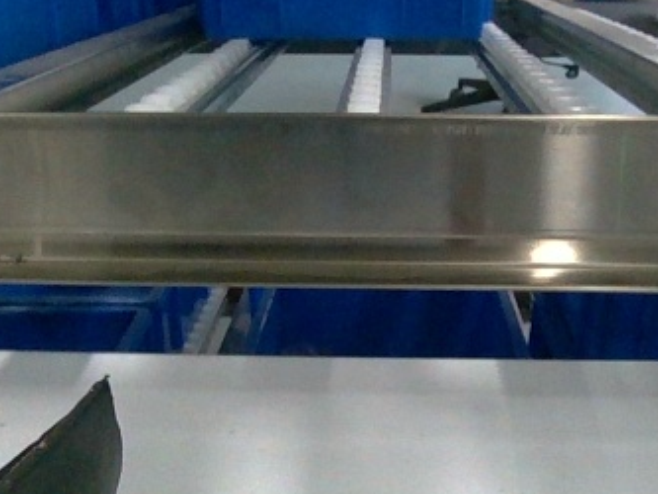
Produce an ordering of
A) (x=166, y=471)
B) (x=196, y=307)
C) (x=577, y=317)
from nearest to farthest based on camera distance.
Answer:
(x=166, y=471), (x=577, y=317), (x=196, y=307)

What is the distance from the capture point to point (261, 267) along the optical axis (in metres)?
0.44

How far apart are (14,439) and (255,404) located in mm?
136

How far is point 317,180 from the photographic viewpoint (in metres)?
0.41

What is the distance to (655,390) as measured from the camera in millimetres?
476

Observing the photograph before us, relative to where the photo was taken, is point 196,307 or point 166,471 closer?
point 166,471

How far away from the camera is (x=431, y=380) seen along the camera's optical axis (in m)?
0.49

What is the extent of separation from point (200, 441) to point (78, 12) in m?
0.50

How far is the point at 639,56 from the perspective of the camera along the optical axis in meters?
0.68

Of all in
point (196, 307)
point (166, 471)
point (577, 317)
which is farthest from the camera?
point (196, 307)

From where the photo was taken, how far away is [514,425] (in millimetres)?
451

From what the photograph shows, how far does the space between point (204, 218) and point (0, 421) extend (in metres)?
0.18

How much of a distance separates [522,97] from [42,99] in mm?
365

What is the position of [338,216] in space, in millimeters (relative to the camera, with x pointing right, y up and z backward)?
(6, 16, -420)

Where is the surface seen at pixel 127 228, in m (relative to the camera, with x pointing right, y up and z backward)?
(-0.107, 0.010, -0.432)

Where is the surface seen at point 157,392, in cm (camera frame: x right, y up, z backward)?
(-10.4, -8.8, -48.9)

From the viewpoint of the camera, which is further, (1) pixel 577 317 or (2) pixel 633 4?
(2) pixel 633 4

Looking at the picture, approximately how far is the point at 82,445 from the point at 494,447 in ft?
1.24

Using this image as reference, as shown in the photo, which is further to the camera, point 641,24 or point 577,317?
point 641,24

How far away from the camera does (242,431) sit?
0.46 m

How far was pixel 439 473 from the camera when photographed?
423 mm

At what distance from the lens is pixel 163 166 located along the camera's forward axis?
0.41 metres

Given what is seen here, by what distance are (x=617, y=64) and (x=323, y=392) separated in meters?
0.45
